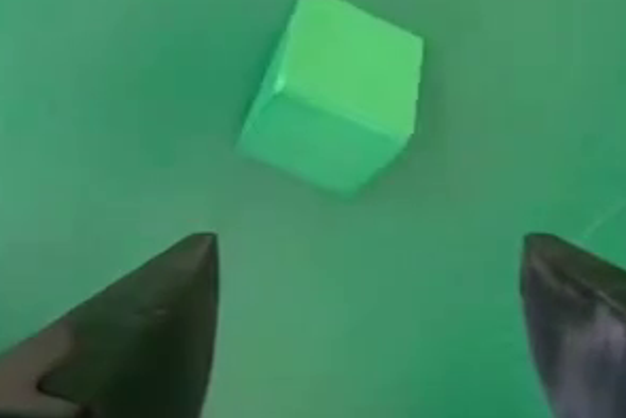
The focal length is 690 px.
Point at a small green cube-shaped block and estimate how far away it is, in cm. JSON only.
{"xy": [336, 107], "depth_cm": 15.2}
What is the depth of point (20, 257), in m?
0.17
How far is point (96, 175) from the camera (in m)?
0.17
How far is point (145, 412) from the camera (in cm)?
7.1
